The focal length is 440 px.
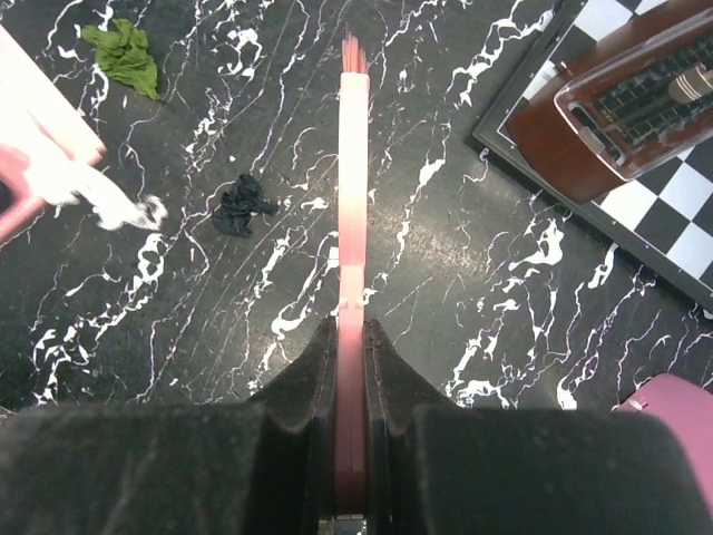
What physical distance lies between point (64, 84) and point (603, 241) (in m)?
0.486

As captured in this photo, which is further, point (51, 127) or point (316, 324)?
point (316, 324)

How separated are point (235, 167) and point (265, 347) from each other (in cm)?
15.8

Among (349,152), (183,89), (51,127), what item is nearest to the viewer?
(349,152)

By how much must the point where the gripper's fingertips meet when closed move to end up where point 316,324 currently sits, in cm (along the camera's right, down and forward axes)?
(-3.4, 2.7, 23.4)

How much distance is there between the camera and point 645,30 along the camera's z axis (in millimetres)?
249

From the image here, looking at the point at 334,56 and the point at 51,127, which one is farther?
the point at 334,56

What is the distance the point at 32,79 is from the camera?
186 mm

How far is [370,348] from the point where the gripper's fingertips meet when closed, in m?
0.035

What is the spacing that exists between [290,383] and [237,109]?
33.6 cm

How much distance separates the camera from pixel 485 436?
0.105ft

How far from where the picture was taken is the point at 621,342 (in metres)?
0.390

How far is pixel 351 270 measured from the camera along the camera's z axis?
0.135m

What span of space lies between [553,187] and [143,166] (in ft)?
1.136

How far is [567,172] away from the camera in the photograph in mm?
329

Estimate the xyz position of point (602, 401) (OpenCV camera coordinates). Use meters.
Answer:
(0.223, 0.118, 0.394)

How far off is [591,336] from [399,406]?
37.4cm

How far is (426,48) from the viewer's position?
0.371 metres

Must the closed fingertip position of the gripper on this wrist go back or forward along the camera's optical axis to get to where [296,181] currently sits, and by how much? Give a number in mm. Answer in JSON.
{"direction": "forward", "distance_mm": 227}

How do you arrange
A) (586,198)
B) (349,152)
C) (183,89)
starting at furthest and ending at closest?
(183,89) > (586,198) > (349,152)

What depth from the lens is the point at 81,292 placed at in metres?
0.378

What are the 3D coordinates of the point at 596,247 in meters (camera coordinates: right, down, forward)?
(0.212, -0.021, 0.385)

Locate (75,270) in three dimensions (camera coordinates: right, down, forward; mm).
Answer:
(-245, -1, 377)

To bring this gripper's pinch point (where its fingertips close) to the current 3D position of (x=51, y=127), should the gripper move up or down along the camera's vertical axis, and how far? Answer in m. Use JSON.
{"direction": "up", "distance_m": 0.081}

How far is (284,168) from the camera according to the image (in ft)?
1.230

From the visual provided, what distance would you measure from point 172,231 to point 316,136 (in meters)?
0.149

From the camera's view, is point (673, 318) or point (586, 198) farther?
point (673, 318)
